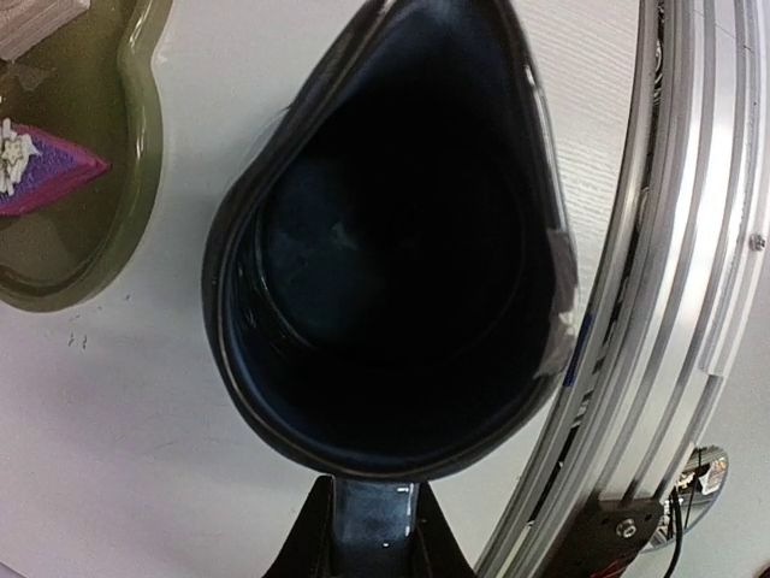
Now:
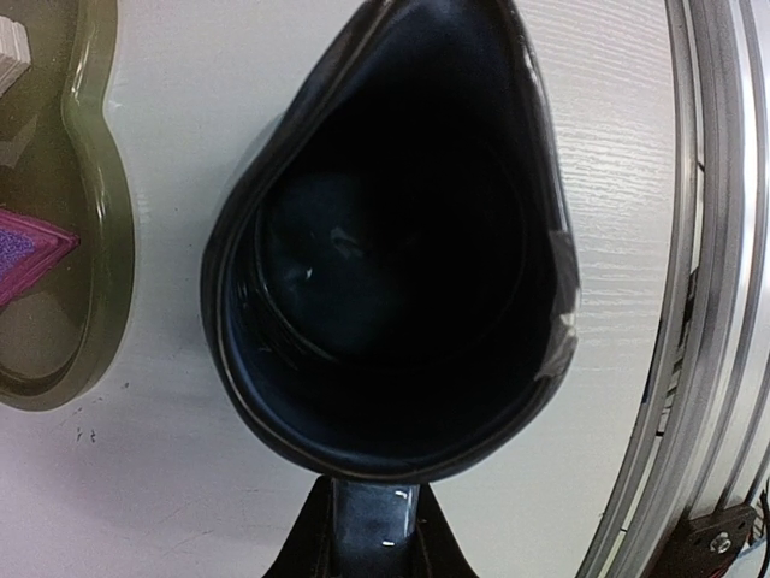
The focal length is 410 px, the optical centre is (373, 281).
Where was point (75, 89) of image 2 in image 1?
[132, 39]
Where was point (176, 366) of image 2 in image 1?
[175, 285]
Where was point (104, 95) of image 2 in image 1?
[154, 49]
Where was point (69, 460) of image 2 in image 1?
[55, 364]
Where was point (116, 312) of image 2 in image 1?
[133, 231]
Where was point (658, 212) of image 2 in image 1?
[595, 223]
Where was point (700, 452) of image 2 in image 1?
[612, 438]
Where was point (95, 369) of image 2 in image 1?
[104, 277]
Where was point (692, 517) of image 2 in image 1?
[601, 498]
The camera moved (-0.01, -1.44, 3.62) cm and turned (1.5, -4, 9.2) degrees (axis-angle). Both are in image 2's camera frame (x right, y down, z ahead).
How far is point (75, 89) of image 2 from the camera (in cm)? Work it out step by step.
Same point in image 1: (132, 39)
Lens distortion: too large to triangulate
Depth ~ 12.0 cm
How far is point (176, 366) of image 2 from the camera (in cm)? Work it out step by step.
Same point in image 1: (175, 285)
Lens distortion: too large to triangulate
Depth ~ 15.4 cm
